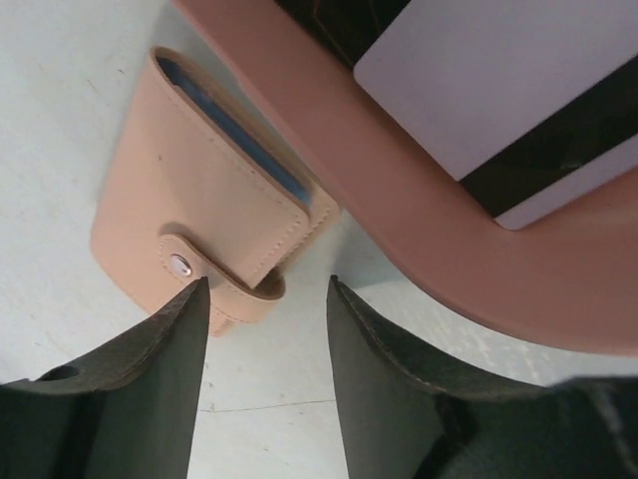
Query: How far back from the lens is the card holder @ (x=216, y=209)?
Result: 13.9 cm
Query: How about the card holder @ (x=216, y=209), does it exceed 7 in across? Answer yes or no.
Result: no
